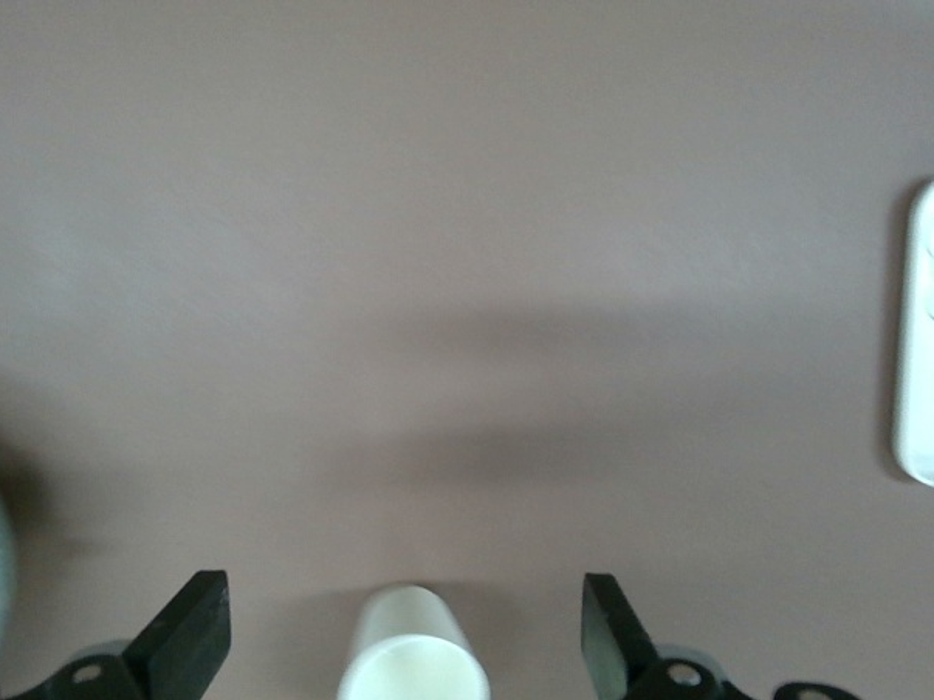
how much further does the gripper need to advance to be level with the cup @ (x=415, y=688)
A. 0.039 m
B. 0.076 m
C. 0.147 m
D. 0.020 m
C

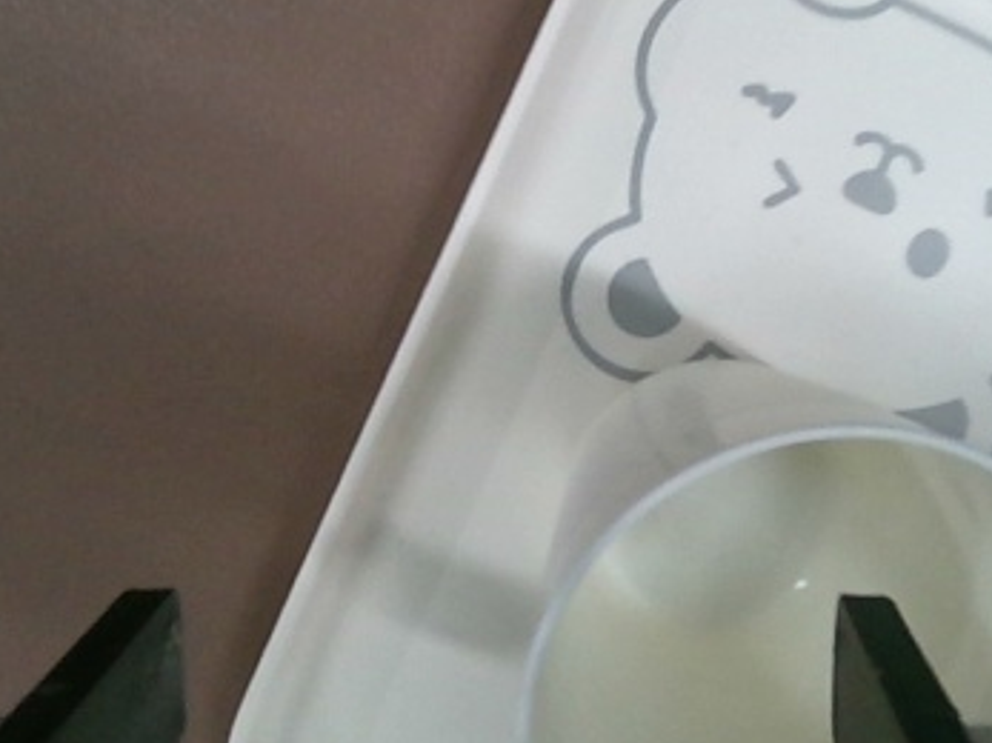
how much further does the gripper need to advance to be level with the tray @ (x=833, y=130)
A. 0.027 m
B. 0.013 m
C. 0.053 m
C

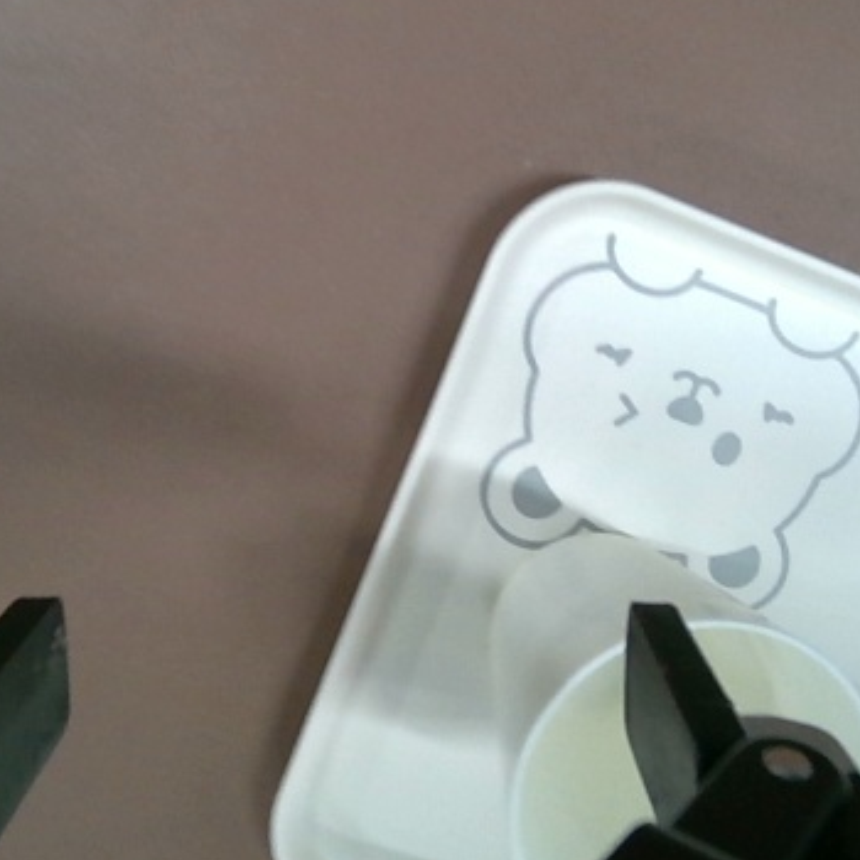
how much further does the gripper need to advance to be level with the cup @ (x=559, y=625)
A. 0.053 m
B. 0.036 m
A

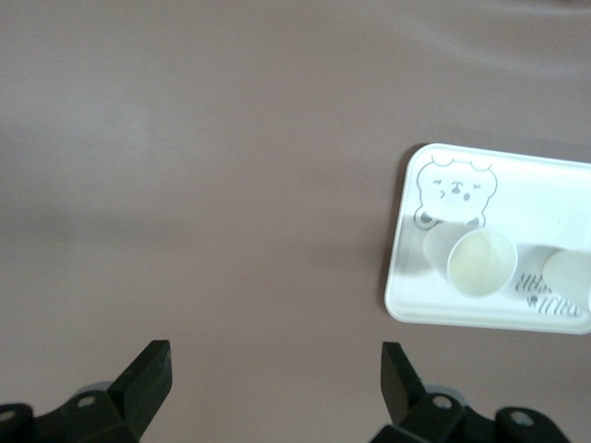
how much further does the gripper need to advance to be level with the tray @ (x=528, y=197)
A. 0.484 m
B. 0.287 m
B

